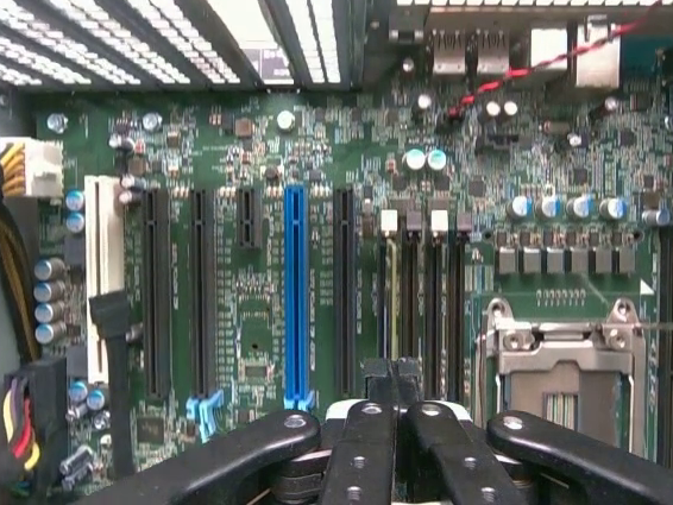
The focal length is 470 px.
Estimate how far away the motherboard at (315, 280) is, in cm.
20.5
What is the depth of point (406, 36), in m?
0.18
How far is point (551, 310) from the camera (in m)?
0.21
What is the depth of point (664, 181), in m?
0.20
